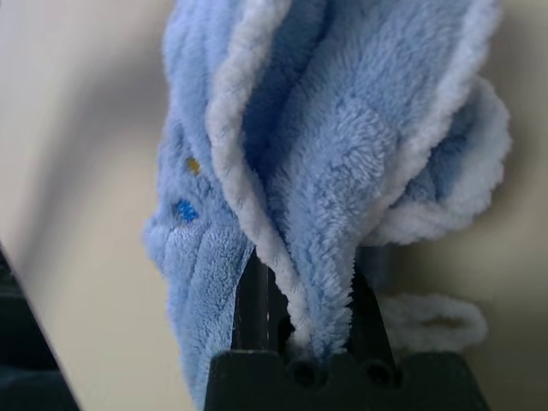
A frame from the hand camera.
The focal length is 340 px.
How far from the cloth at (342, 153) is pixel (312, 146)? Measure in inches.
Close to 0.4 in.
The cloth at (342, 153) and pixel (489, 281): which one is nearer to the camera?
the cloth at (342, 153)
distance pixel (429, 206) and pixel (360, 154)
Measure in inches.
Somewhere around 1.3 in.
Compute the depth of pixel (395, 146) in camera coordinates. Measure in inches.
It's roughly 3.4 in from the lens.
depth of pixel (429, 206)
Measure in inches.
Close to 4.0 in.
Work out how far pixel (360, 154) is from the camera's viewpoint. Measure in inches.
The depth is 3.3 in.
